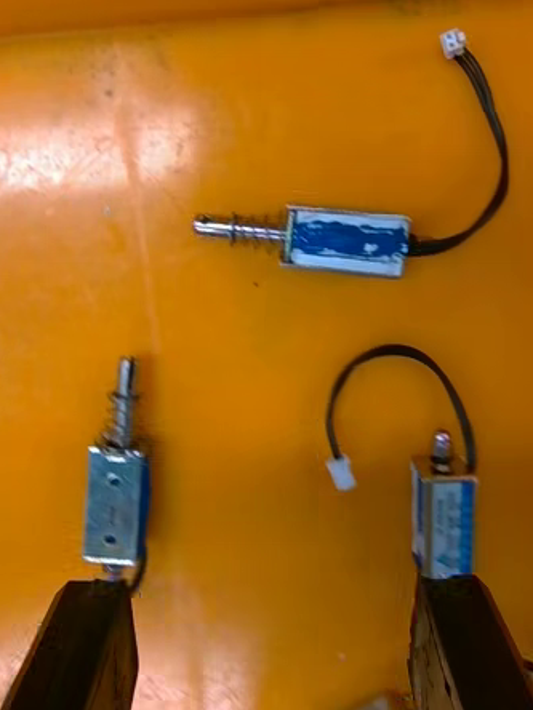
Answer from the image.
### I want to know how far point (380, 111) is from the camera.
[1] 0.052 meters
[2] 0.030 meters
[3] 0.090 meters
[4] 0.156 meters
4

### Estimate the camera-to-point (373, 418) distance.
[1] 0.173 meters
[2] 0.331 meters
1

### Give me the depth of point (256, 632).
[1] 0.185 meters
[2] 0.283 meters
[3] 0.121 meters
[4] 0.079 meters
1

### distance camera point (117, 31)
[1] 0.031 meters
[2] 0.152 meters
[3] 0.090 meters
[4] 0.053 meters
2

